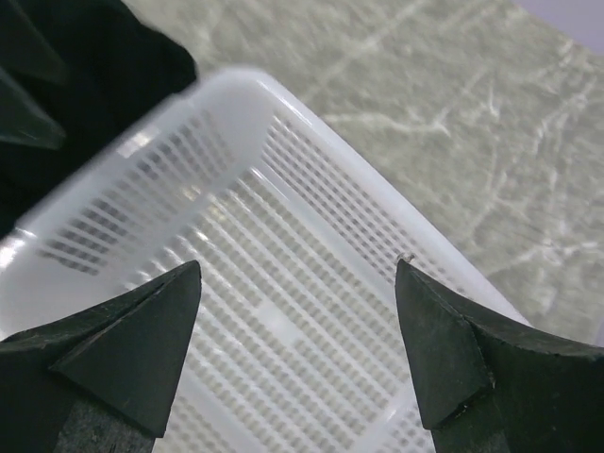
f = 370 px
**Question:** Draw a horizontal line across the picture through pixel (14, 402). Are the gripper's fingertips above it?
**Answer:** yes

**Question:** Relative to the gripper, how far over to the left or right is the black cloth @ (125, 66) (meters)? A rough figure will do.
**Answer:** left 0.16 m

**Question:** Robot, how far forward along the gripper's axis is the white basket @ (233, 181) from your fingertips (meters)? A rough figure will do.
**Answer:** 0.19 m

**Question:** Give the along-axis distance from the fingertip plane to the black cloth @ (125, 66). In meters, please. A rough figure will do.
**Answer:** 0.23 m

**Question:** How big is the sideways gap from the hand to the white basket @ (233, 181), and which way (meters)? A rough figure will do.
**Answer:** left 0.07 m

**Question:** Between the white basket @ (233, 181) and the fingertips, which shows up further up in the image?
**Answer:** the white basket @ (233, 181)

